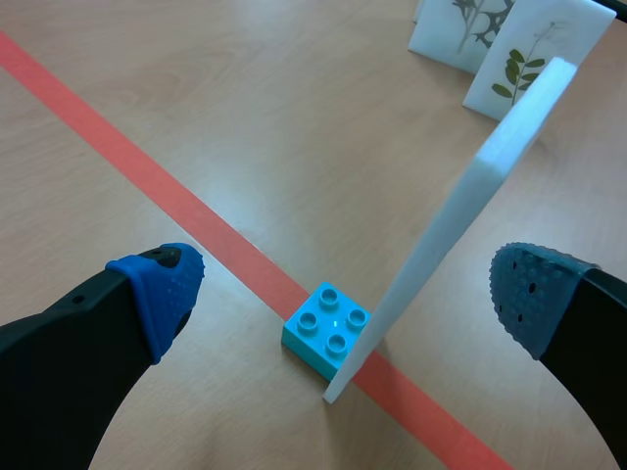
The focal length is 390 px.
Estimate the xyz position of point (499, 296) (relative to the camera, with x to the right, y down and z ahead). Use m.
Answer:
(0.051, 0.015, 0.106)

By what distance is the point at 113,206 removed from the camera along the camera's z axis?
20.7 centimetres

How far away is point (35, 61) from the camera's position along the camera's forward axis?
0.849 ft

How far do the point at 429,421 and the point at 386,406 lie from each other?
2.0cm

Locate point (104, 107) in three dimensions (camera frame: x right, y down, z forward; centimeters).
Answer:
(-13.7, -8.7, 24.6)

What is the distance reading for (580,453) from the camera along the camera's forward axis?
0.574 ft

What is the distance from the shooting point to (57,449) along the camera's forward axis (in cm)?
6.7

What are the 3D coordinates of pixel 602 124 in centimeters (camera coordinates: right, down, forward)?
(24.8, -10.3, 33.1)

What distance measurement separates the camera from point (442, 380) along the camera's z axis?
0.184 metres

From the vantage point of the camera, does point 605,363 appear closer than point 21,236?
Yes

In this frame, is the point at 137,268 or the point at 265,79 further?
the point at 265,79

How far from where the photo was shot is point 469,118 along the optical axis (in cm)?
30.4

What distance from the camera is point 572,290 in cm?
8.1

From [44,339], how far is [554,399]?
21.3cm

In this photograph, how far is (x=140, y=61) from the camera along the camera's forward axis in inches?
10.83

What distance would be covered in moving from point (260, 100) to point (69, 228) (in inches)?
5.88

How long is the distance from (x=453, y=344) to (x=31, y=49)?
1.090 ft

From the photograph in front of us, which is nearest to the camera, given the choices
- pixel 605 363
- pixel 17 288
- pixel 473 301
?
pixel 605 363

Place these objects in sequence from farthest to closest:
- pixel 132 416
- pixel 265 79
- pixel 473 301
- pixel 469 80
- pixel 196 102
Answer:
pixel 469 80
pixel 265 79
pixel 196 102
pixel 473 301
pixel 132 416

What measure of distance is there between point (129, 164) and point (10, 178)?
0.060m

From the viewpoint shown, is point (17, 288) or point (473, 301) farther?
point (473, 301)

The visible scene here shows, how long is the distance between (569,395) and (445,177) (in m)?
0.145

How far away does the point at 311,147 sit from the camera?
0.255 m
